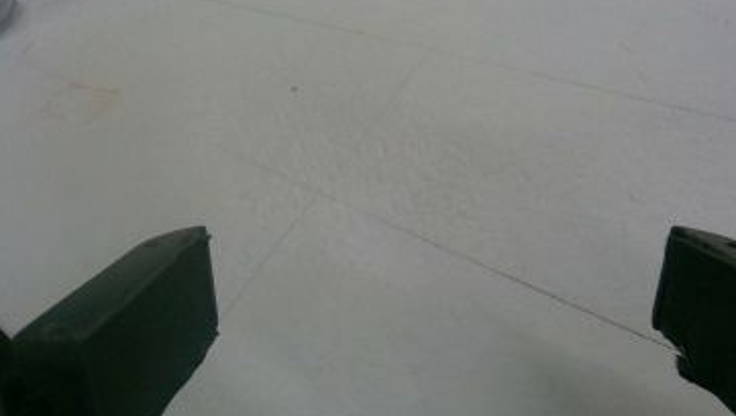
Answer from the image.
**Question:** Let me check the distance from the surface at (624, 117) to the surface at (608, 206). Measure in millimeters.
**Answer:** Around 44 mm, point to point.

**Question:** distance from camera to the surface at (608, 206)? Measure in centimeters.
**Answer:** It's about 15.4 cm away.

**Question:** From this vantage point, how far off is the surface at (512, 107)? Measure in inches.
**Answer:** 7.4 in.

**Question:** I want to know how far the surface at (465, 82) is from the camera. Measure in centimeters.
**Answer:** The surface at (465, 82) sits about 20.1 cm away.

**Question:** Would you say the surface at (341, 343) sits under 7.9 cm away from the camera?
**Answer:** no

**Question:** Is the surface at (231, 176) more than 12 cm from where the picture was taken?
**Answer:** yes

